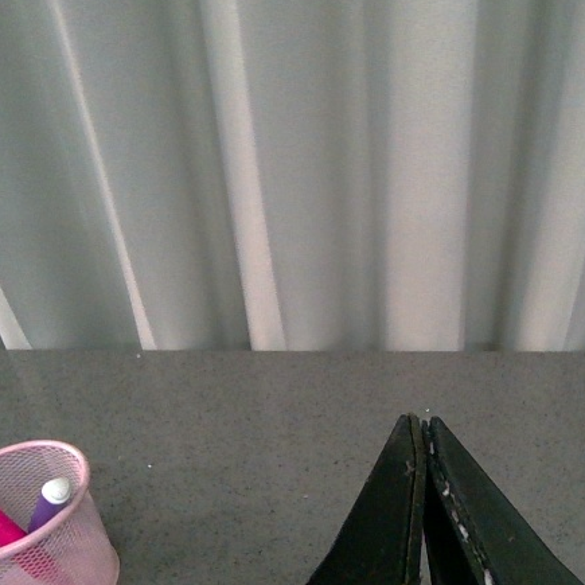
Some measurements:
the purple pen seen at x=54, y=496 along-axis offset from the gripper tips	5.0 in
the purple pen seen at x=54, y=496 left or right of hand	Left
